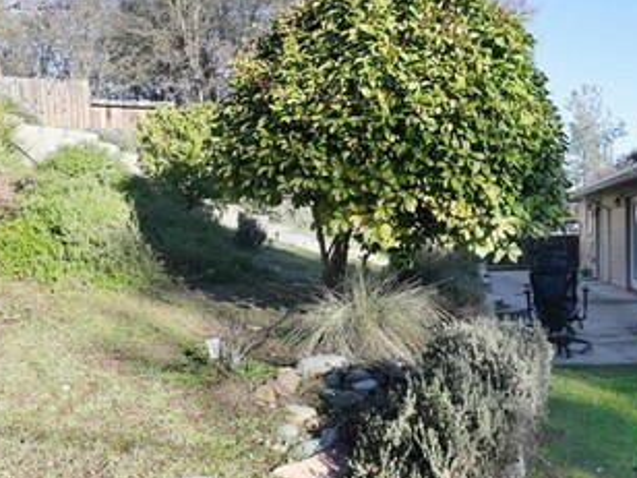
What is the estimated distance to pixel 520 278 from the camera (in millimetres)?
16661

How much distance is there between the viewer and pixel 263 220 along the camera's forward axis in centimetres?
1571

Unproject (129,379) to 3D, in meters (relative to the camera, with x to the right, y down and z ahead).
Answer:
(-1.07, 0.82, 4.31)

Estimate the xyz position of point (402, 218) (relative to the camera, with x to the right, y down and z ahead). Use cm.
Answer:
(62, -15, 516)

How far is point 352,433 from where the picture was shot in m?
3.53

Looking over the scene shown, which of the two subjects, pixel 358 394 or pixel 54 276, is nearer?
pixel 358 394

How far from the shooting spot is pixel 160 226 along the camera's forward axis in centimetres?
818

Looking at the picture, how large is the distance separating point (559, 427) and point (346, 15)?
321cm

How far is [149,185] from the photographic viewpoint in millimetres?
9662

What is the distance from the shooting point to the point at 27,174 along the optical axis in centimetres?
714

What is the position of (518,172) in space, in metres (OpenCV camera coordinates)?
(1.47, -0.49, 5.14)

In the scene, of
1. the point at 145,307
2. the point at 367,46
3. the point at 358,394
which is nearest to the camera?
the point at 358,394

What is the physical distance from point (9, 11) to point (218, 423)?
2080 centimetres

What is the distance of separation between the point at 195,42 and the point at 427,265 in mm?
23102

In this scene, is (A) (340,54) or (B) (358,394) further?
(A) (340,54)

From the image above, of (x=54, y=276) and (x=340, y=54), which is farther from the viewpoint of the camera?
(x=54, y=276)

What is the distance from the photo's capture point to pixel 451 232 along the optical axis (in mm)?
5073

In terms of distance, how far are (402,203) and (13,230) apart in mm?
3335

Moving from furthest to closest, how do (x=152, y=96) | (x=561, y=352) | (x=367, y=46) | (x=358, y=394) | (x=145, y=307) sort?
1. (x=152, y=96)
2. (x=561, y=352)
3. (x=145, y=307)
4. (x=367, y=46)
5. (x=358, y=394)

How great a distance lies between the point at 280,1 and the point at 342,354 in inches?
972

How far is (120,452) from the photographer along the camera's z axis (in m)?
3.37

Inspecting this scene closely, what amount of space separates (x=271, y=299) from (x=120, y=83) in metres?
25.4

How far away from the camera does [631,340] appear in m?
7.89
